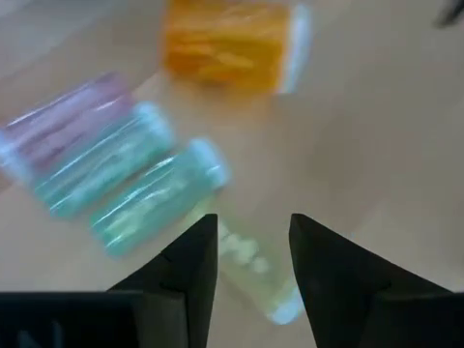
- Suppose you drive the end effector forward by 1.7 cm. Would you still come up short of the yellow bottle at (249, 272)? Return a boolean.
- true
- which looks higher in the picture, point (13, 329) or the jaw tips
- the jaw tips
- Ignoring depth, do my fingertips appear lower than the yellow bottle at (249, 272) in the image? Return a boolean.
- false
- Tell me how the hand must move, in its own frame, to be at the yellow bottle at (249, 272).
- right 0.3 cm, then down 4.3 cm, then forward 3.6 cm
